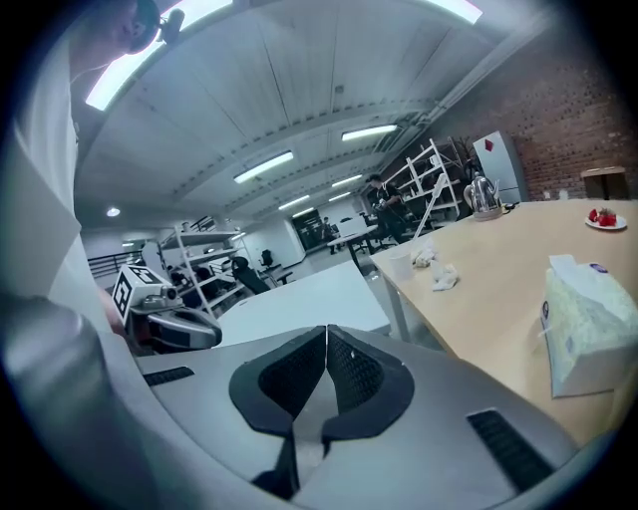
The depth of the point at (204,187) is 2.590 metres.
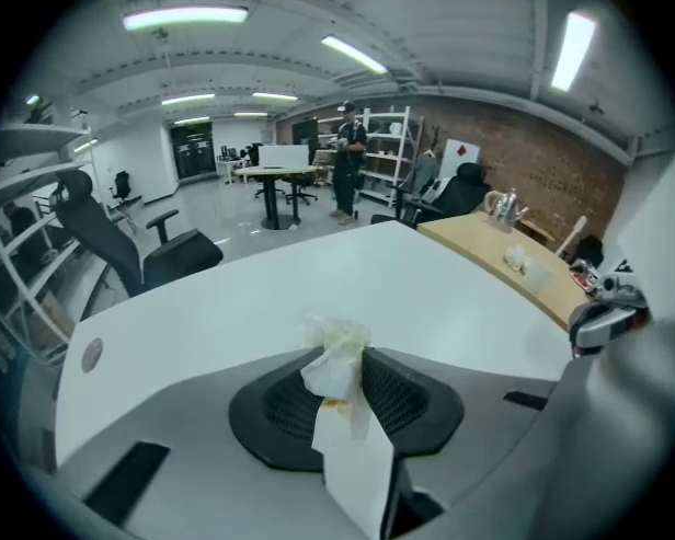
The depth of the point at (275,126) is 4.877 metres.
